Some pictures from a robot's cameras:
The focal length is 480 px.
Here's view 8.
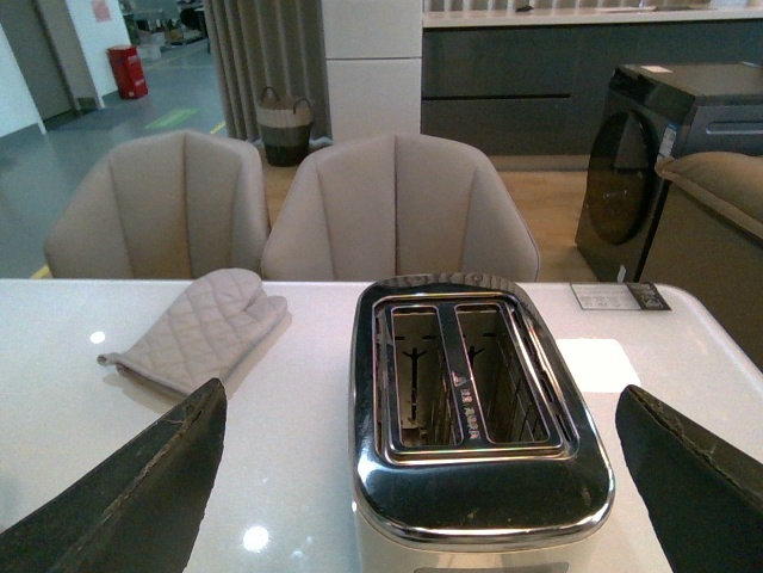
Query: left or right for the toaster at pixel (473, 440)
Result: Right.
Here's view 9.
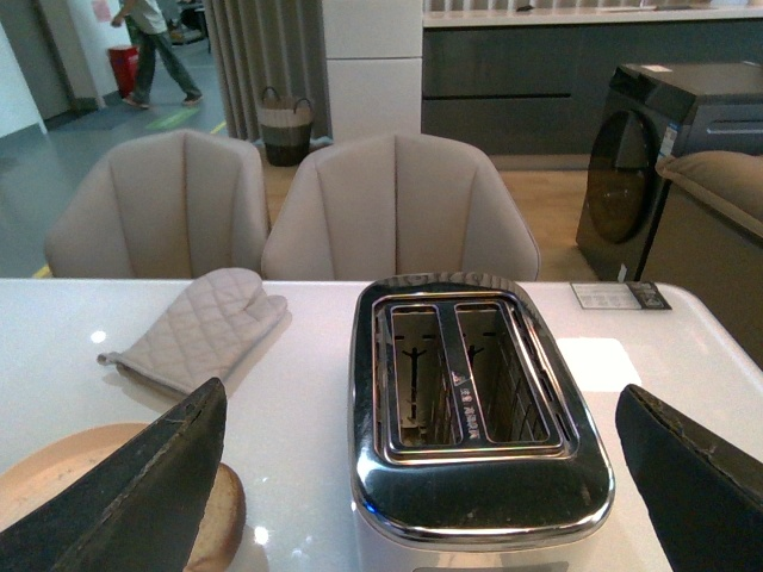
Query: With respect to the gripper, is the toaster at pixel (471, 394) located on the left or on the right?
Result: Right.
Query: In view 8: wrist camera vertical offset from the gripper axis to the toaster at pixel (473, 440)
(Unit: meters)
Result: Down 0.150 m.
